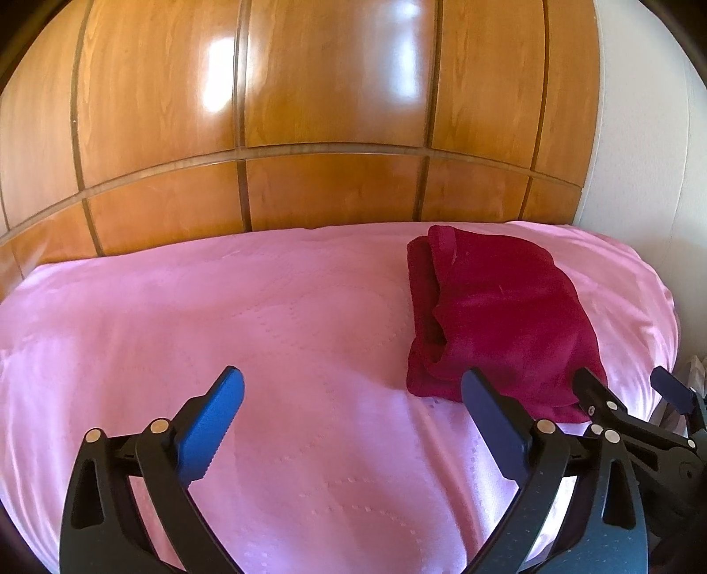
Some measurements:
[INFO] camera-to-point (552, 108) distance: 45.2 centimeters.
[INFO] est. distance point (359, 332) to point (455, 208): 46.5 centimeters.
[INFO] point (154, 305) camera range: 27.3 centimeters.
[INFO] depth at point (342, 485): 14.1 centimeters.
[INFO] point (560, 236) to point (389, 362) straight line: 64.6 centimeters.
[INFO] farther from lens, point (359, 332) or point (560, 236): Point (560, 236).
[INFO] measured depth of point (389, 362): 23.0 centimeters.
